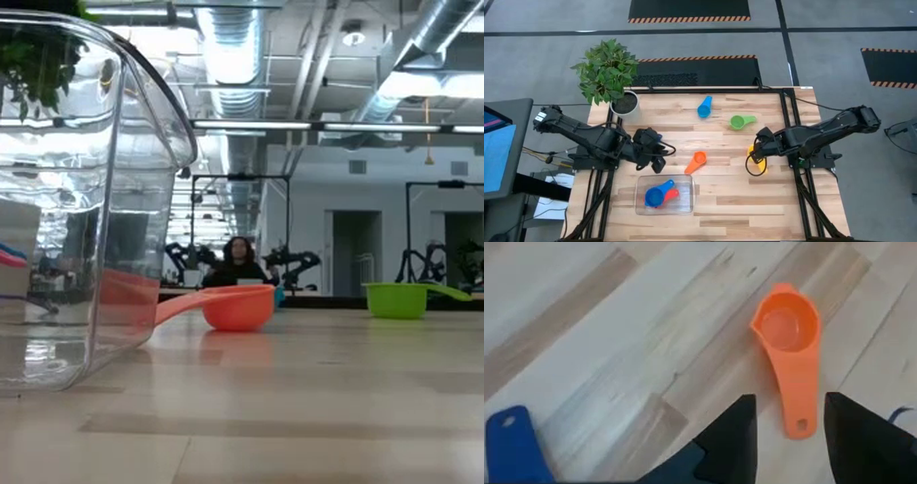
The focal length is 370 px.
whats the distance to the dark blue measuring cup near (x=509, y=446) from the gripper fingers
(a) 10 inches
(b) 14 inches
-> (a)
